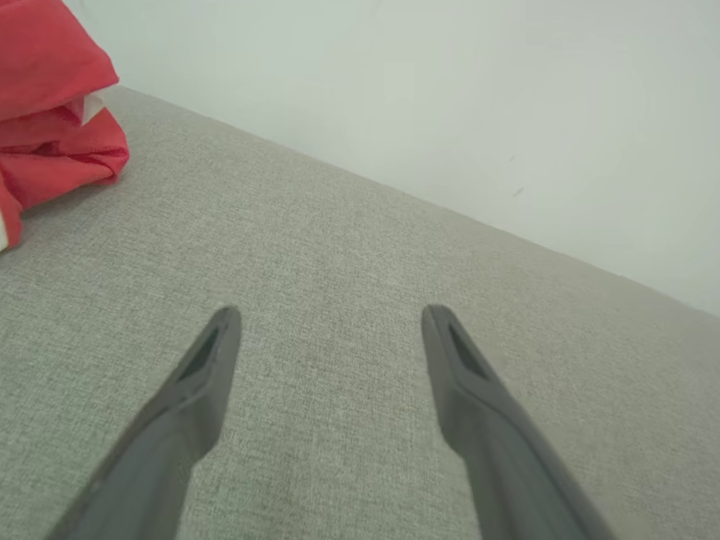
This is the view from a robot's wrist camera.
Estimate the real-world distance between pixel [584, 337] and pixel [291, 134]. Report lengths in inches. Straight line: 17.4 inches.
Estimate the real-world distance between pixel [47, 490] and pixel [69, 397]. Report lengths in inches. Straight line: 1.4 inches.
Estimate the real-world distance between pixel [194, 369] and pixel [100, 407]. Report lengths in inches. Straight line: 4.2 inches.
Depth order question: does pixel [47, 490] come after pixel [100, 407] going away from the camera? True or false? false
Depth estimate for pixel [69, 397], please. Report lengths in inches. 6.3 inches or so.
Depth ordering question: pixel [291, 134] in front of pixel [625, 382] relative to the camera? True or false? false
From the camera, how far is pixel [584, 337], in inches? It's 13.4 inches away.
